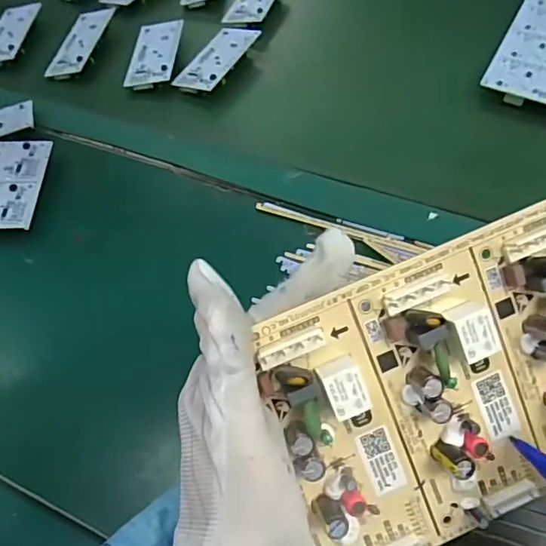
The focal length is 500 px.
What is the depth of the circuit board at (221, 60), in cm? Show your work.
Edges: (171, 85), (261, 31)
True size ≈ 12.1 cm
Apparent size = √((261 - 171)² + (85 - 31)²) = 105 px
Distance from the camera = focal length × true size / apparent size = 500 × 12.1 / 105 = 57.6 cm
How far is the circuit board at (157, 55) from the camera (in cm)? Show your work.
Edges: (182, 19), (124, 87)
True size ≈ 10.6 cm
Apparent size = √((182 - 124)² + (87 - 19)²) = 89 px
Distance from the camera = focal length × true size / apparent size = 500 × 10.6 / 89 = 59.6 cm
